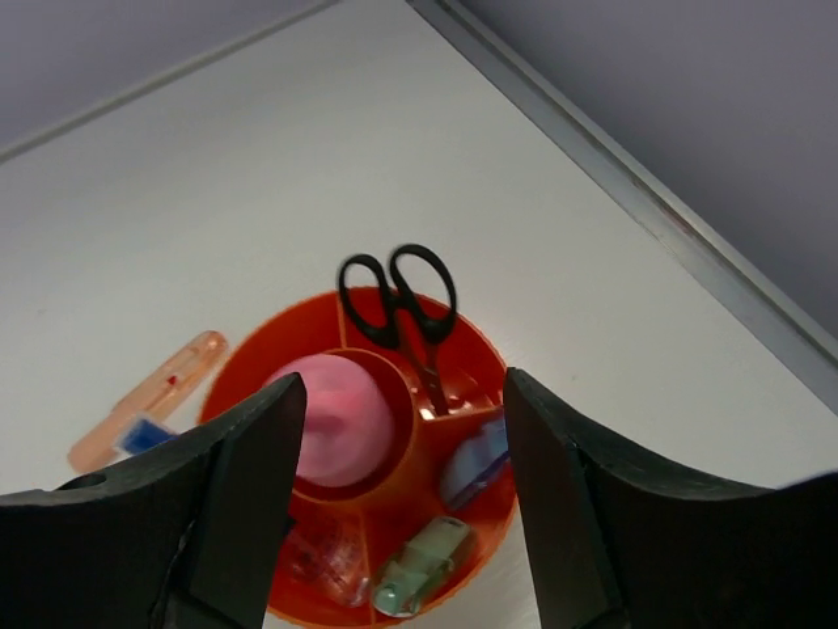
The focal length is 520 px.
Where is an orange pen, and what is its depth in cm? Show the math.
Location: (176, 379)
Edges: (136, 388), (163, 420)
Apparent span = sqrt((163 - 136)^2 + (420 - 388)^2) = 42 px
True span ≈ 2.8 cm
Depth = focal length * true span / apparent span = 520 * 2.8 / 42 = 34.7 cm
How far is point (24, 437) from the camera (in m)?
0.343
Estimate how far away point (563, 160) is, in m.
0.400
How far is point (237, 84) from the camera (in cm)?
48.6
